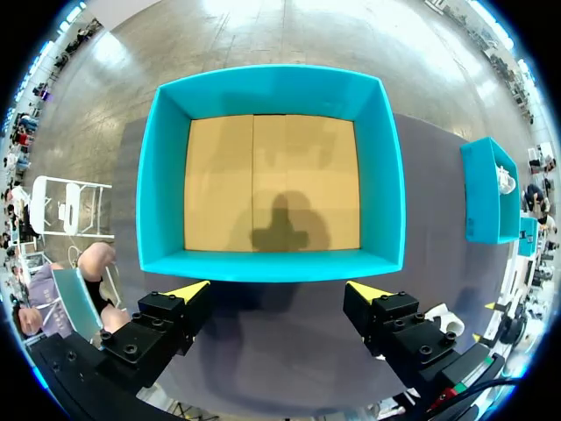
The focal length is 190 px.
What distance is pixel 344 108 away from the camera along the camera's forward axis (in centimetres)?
30.5

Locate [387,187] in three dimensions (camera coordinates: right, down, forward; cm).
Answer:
(16.3, -4.1, 24.2)

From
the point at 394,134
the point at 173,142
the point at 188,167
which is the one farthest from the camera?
the point at 188,167

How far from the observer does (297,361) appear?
347 millimetres

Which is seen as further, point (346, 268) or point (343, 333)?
point (343, 333)

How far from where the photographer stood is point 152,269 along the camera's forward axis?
0.683ft

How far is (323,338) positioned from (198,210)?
15.47 inches

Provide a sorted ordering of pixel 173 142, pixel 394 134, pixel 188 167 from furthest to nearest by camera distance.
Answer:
pixel 188 167 → pixel 173 142 → pixel 394 134

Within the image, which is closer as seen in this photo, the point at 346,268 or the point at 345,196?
the point at 346,268

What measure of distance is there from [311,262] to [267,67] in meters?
0.302

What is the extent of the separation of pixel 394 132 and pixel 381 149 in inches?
1.68

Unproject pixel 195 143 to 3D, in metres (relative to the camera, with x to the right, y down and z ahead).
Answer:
(-0.177, -0.150, 0.342)

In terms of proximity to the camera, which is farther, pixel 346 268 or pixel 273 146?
pixel 273 146

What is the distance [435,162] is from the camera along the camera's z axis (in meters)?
0.348

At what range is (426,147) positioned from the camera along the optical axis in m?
0.348

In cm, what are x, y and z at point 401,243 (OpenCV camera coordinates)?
(16.5, 3.9, 21.0)

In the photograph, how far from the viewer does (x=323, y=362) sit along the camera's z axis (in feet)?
1.138

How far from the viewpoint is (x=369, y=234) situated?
30.8 centimetres

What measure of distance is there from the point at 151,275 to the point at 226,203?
264 mm

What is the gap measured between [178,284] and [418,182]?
60.2 cm

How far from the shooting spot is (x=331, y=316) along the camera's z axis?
13.66 inches

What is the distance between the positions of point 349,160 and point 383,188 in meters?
0.115

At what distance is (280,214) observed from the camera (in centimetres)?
34.5
